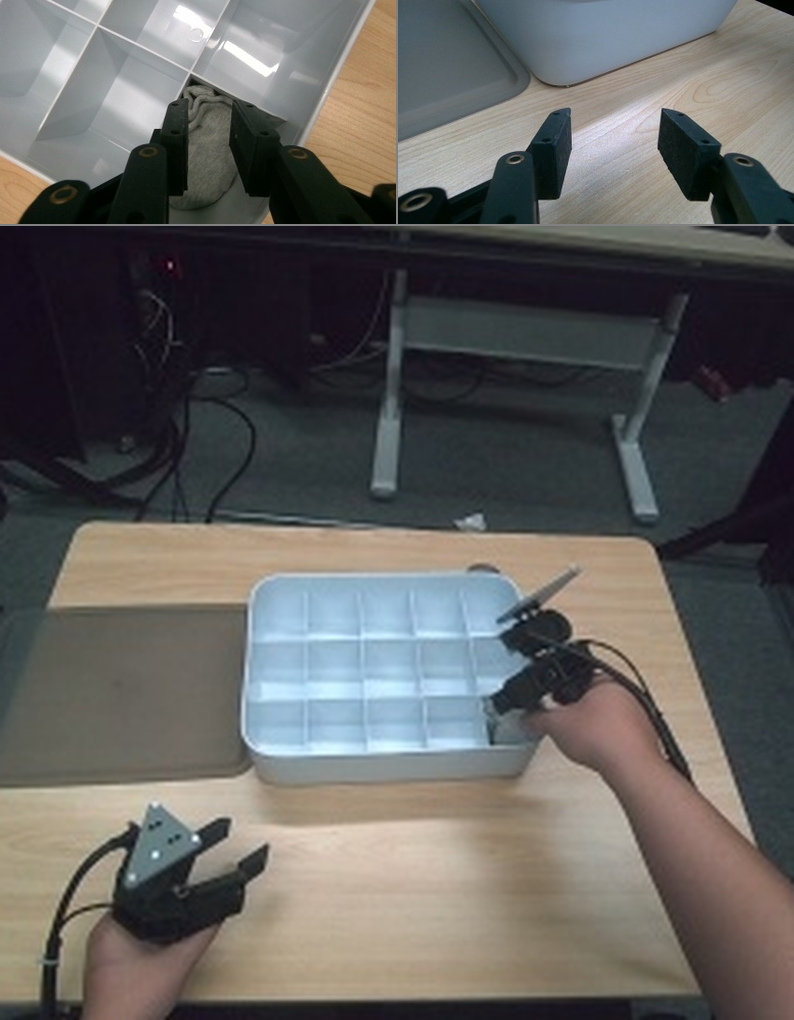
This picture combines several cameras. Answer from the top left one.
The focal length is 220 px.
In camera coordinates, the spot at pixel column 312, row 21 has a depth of 16 centimeters.
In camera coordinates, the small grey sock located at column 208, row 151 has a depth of 15 centimeters.
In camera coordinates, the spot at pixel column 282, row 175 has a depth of 7 centimeters.
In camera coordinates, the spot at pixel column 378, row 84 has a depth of 18 centimeters.
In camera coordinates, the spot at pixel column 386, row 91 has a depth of 18 centimeters.
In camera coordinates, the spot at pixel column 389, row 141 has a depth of 17 centimeters.
